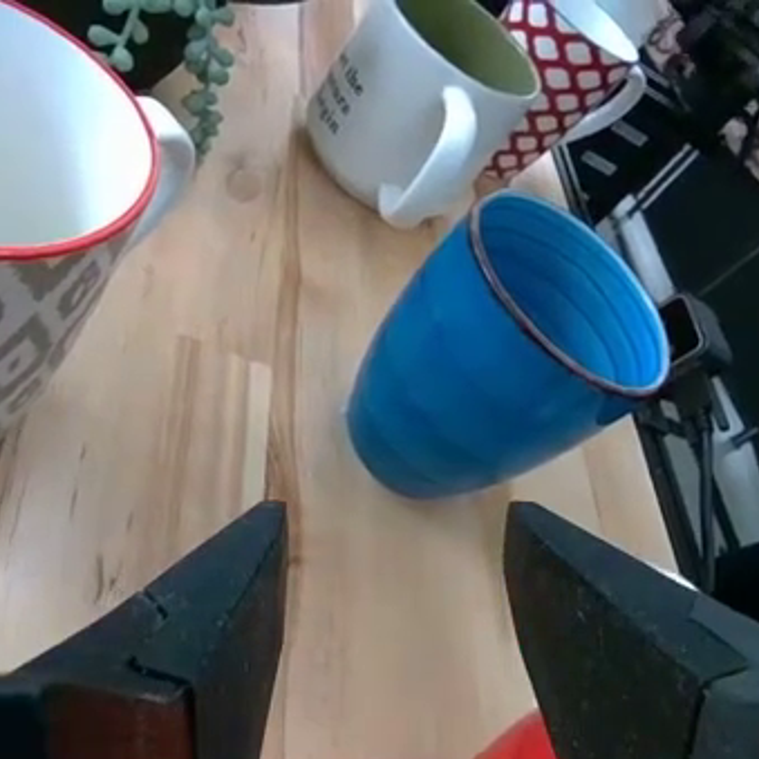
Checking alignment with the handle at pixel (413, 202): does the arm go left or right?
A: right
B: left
A
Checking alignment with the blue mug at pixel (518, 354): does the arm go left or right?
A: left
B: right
B
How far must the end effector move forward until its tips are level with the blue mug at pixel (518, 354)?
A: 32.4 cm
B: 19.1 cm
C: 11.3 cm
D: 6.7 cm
C
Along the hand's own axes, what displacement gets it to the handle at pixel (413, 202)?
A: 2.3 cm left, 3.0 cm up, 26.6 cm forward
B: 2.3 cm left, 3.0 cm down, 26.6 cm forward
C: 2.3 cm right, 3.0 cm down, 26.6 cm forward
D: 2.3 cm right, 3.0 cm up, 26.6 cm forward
D
